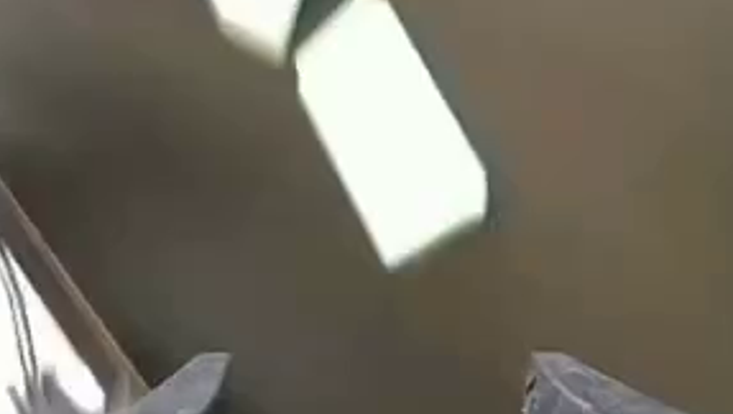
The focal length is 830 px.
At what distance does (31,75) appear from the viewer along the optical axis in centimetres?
35.5

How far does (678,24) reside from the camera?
20.2 cm

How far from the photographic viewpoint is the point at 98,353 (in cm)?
34.6

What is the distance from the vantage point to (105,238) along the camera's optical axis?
0.339 metres

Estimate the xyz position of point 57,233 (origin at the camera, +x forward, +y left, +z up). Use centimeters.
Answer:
(35.9, 13.7, -1.2)

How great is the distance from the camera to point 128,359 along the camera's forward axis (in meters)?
0.341

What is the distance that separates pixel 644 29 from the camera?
0.207 metres

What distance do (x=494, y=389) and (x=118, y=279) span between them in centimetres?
17.1

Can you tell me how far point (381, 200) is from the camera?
0.235 m

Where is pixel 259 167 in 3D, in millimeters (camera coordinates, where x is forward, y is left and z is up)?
(284, 37, 13)

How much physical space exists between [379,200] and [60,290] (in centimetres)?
19.2

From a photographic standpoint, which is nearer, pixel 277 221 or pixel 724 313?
pixel 724 313

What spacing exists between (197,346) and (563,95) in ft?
0.560

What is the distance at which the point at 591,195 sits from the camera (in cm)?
21.9

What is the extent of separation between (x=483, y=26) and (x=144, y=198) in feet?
0.514

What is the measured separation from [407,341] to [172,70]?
13.2 cm

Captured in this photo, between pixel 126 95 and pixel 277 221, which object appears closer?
pixel 277 221

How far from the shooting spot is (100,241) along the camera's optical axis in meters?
0.342

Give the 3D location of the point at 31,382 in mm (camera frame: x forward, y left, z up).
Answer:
(323, 135, -71)

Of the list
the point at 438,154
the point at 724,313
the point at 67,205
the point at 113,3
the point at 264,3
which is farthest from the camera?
the point at 67,205

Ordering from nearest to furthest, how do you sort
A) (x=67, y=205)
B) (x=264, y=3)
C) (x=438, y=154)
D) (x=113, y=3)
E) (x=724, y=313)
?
(x=724, y=313), (x=438, y=154), (x=264, y=3), (x=113, y=3), (x=67, y=205)

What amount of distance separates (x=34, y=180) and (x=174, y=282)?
0.319 ft

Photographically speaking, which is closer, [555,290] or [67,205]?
[555,290]
